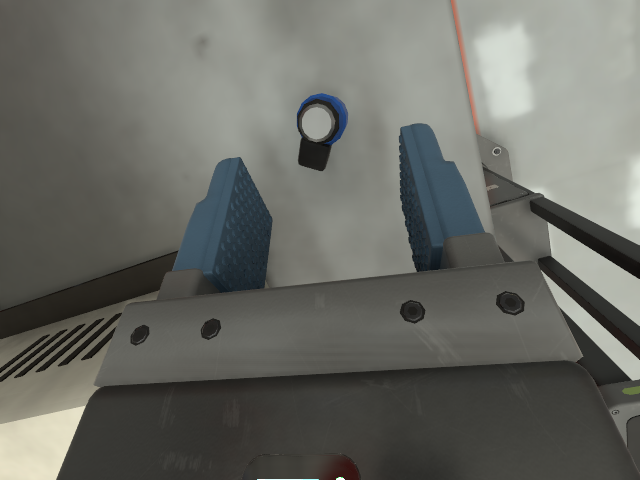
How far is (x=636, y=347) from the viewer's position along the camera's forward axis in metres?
0.434

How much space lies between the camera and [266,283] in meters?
0.229

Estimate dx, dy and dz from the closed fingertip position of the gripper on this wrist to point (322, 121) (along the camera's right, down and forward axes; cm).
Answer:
(-0.2, -2.1, -0.9)

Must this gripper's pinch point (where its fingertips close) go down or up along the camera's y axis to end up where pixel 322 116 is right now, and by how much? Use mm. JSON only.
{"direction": "up", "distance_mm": 22}

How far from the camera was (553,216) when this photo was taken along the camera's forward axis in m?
0.548

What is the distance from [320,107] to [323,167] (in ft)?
0.110

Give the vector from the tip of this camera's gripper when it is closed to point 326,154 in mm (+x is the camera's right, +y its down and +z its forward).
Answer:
(0, -14, 13)

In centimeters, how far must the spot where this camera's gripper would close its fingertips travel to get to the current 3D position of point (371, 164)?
7.9

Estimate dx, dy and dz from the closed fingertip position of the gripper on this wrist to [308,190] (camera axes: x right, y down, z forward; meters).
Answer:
(-0.010, -0.008, 0.081)

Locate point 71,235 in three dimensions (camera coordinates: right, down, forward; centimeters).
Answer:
(-19.4, -0.4, 24.5)

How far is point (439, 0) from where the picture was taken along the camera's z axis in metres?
0.162

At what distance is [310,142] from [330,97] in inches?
0.84

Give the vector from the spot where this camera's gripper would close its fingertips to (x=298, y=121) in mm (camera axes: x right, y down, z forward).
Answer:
(-11, -23, -3)

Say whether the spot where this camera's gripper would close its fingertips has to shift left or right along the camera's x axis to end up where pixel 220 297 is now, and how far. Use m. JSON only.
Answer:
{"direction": "left", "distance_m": 0.026}

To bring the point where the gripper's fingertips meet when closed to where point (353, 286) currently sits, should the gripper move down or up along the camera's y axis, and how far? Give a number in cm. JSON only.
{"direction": "down", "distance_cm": 3.5}

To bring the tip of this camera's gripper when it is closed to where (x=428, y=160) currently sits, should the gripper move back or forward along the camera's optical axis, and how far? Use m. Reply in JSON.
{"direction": "back", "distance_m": 0.034}

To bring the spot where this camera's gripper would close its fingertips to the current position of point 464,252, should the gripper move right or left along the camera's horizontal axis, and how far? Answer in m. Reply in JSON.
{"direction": "right", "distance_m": 0.031}

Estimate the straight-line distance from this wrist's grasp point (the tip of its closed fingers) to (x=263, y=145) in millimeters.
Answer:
90

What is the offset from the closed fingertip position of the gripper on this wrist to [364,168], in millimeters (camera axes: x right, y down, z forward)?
(26, -21, 71)

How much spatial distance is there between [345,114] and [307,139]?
21 mm
